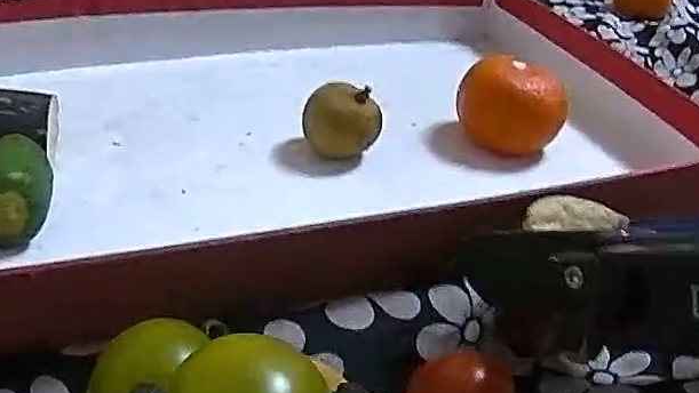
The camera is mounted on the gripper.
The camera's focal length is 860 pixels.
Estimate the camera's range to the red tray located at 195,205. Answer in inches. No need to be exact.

11 in.

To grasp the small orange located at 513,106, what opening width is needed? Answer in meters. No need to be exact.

0.04 m.

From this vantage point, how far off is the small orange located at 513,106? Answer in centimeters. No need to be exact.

32 cm.

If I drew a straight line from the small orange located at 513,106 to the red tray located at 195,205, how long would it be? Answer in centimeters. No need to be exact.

13 cm.

